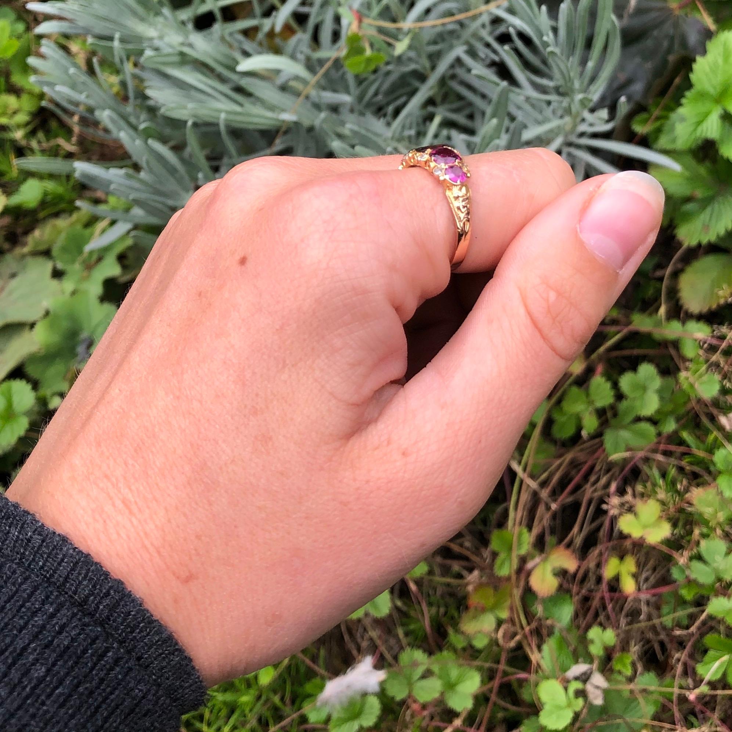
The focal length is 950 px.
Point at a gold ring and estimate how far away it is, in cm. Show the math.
Pixel: (451, 186)
Edge pixels: (431, 145), (466, 252)
Apparent size = √((466 − 431)² + (252 − 145)²) = 113 px
Actual size ≈ 1.9 cm
Distance from the camera = focal length × actual size ÷ apparent size = 950 × 1.9 ÷ 113 = 16.0 cm
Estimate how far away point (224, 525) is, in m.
0.16
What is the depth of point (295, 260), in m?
0.15
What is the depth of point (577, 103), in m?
0.20
